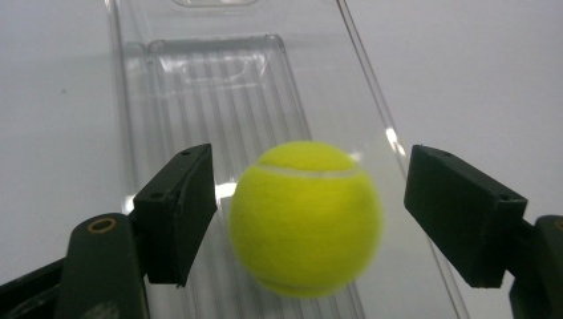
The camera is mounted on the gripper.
The surface at (125, 63) has a depth from the camera of 19 cm.
Of the surface at (470, 93) and the surface at (48, 156), the shallower in depth is the surface at (48, 156).
In camera coordinates, the surface at (379, 101) has a depth of 22 cm.
In camera coordinates, the surface at (438, 33) has a depth of 26 cm.
A string stretched from the surface at (318, 128) to the surface at (125, 63) would measure 14 cm.
